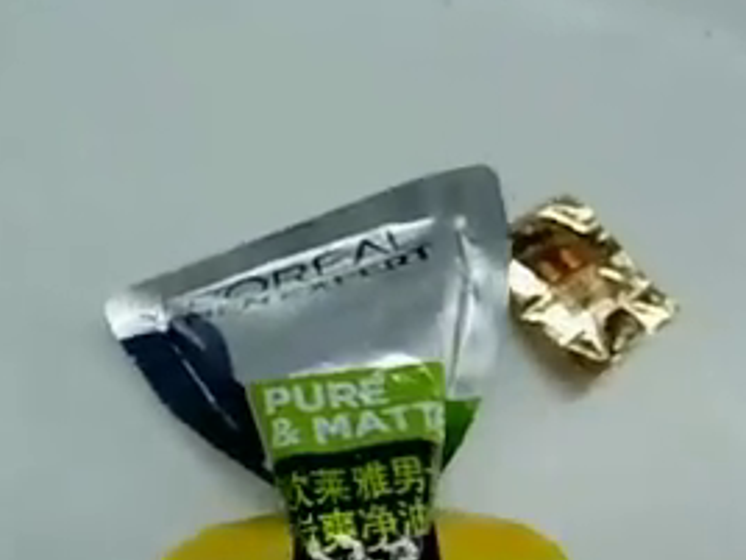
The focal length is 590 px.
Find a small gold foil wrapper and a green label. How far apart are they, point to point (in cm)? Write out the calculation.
Small gold foil wrapper: at (583, 293), depth: about 18.3 cm
Green label: at (374, 405), depth: about 10.6 cm
Gap in the image plane: about 7.5 cm
Depth gap = 18.3 - 10.6 = 7.7 cm
Total distance = sqrt(gap in the image plane^2 + depth gap^2) = sqrt(7.5^2 + 7.7^2) = 10.7 cm
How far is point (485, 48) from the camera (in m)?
0.289
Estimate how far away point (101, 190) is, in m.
0.186
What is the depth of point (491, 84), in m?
0.263
